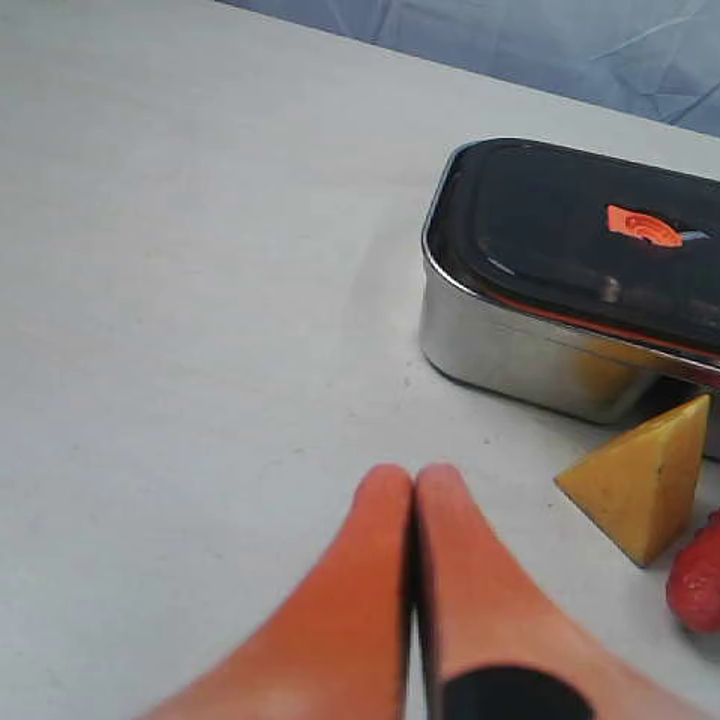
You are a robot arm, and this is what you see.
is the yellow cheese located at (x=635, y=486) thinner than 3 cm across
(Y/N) N
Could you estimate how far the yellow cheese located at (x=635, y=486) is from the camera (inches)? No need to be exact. 12 in
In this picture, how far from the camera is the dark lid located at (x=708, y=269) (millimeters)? 325 mm
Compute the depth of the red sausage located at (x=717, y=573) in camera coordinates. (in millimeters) 269 mm
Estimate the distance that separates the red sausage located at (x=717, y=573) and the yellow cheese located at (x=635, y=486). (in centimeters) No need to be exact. 4 cm
